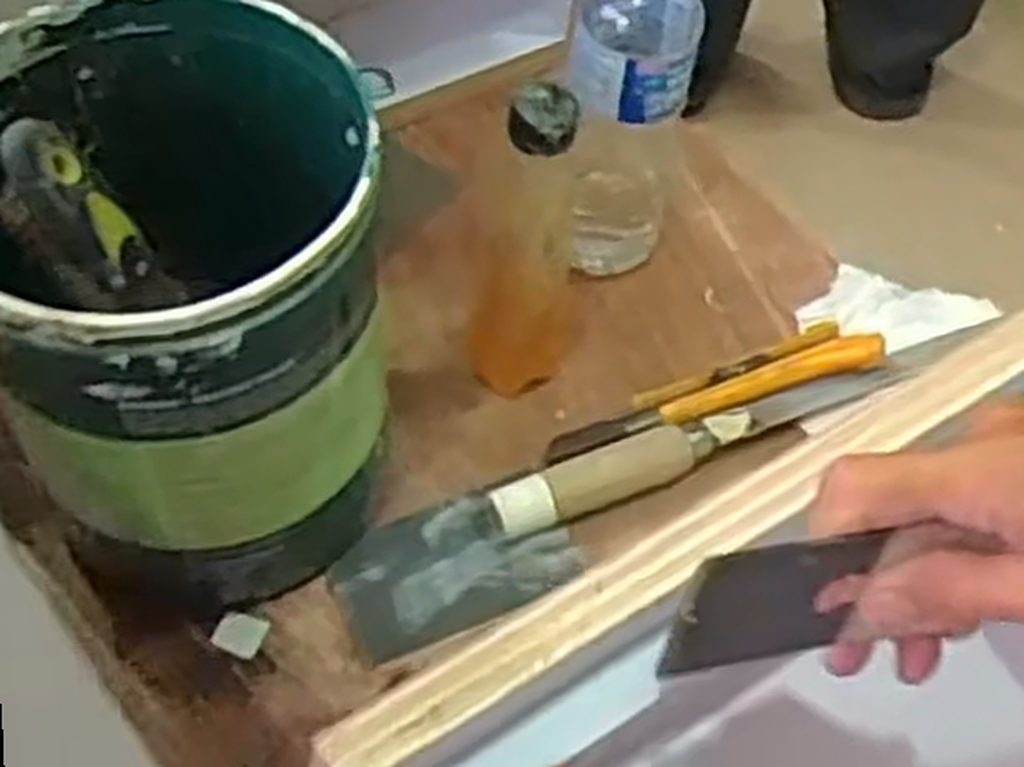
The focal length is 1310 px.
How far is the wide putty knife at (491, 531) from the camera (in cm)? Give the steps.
Edges: (338, 603), (703, 457)
Physical span across the view ≈ 19.2 cm
Span in the image = √((703 − 338)² + (603 − 457)²) = 393 px
Distance = focal length × physical span ÷ span in the image = 1310 × 19.2 ÷ 393 = 64.0 cm
